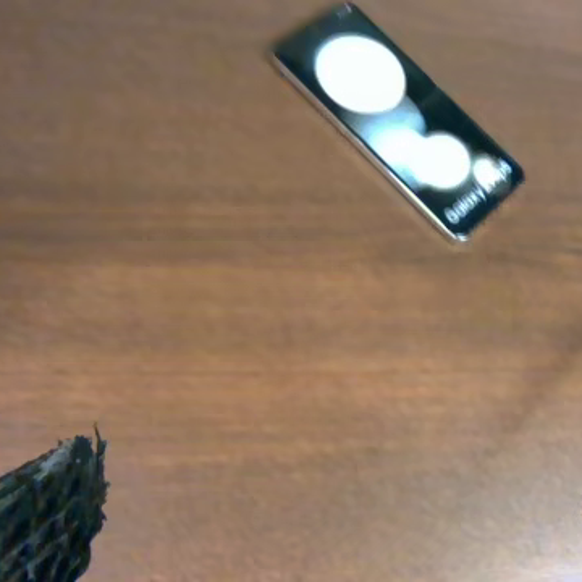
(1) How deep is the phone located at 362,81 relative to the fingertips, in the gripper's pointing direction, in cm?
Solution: Approx. 28.0 centimetres.
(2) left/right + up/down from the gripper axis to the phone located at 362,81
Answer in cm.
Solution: Right 0.3 centimetres; up 4.6 centimetres.
